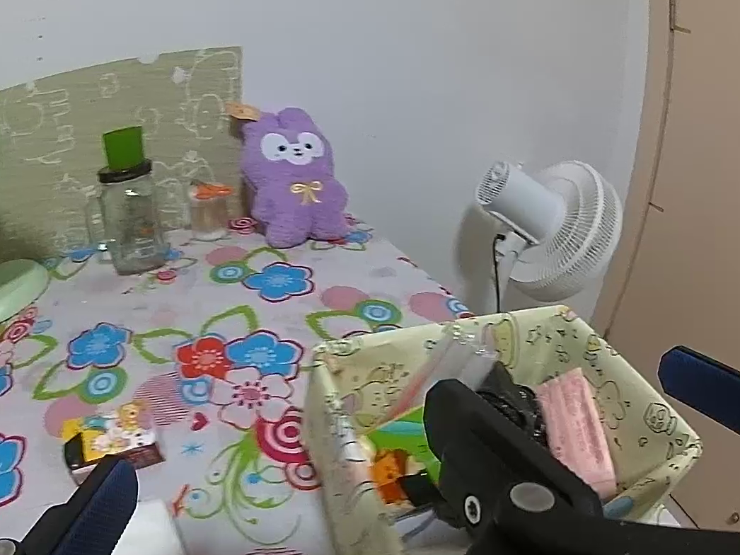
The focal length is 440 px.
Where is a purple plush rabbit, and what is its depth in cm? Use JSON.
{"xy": [294, 177], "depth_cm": 55.7}
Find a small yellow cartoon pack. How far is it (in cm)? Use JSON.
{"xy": [114, 435], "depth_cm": 28.0}
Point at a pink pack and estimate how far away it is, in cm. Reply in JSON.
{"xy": [577, 424], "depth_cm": 24.5}
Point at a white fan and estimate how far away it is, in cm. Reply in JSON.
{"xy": [555, 226], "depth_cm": 67.6}
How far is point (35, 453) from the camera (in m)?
0.290
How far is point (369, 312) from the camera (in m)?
0.448
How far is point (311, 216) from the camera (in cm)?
56.9
